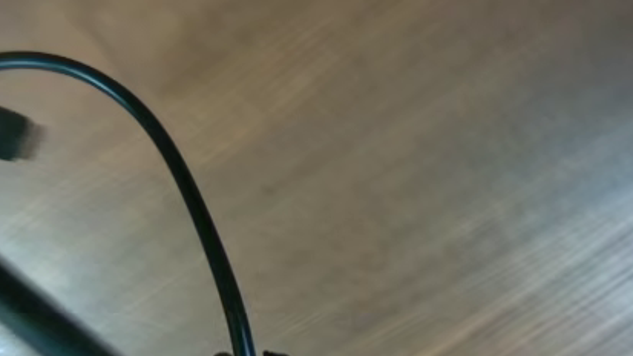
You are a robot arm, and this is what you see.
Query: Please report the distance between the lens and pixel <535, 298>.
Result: 8.8 in
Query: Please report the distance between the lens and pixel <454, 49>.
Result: 8.4 in
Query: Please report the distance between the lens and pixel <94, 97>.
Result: 7.9 in
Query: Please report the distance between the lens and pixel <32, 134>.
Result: 7.9 in
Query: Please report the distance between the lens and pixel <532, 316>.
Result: 8.8 in
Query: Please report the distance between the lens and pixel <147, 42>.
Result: 8.0 in
